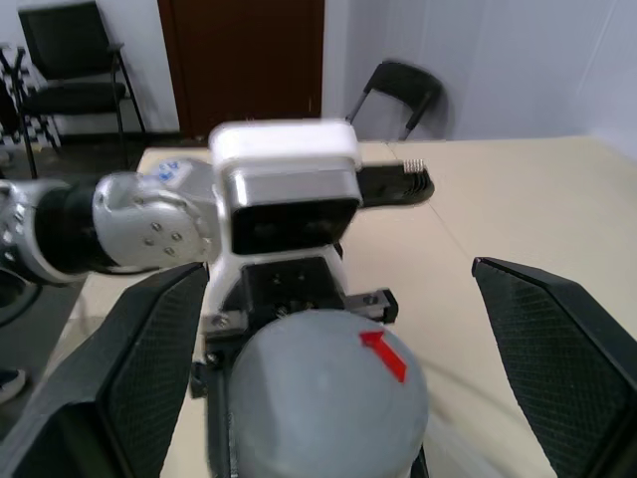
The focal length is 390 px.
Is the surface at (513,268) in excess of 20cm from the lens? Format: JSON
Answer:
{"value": false}
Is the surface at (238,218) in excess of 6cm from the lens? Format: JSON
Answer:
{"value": true}
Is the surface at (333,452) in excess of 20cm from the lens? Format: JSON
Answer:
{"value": false}
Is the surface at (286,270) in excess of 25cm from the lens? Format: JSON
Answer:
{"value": false}
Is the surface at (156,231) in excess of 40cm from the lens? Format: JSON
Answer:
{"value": false}
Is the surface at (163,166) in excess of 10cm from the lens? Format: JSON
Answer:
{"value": true}
